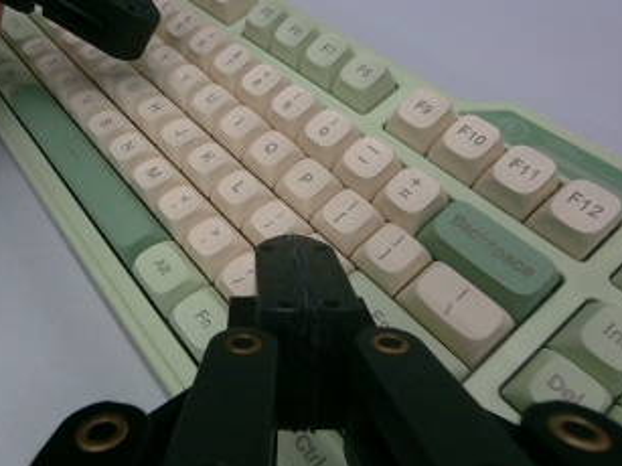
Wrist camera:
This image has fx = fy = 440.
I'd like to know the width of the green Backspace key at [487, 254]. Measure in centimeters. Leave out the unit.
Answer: 1.9
